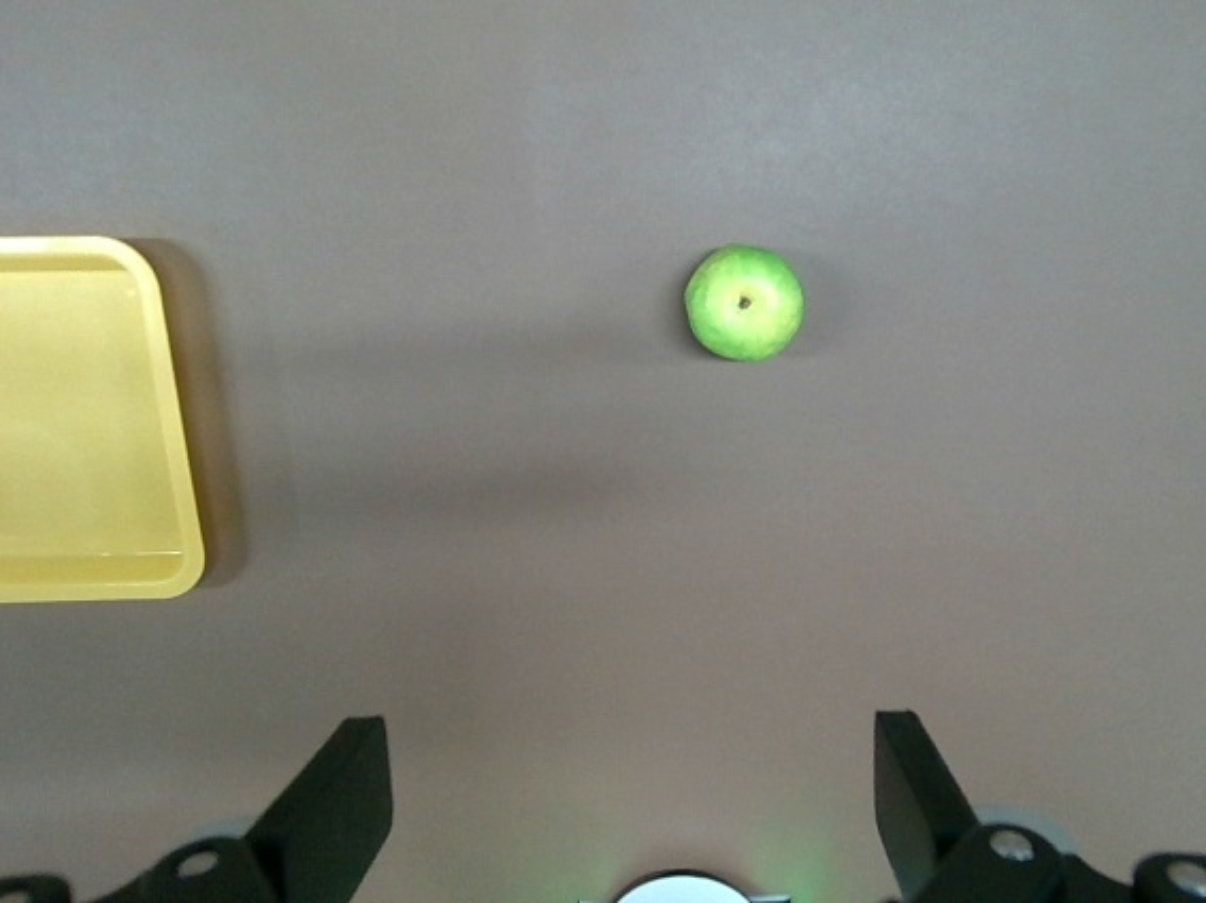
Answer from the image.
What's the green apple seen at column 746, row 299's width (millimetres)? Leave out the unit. 76
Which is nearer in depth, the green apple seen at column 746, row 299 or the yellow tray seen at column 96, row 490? green apple
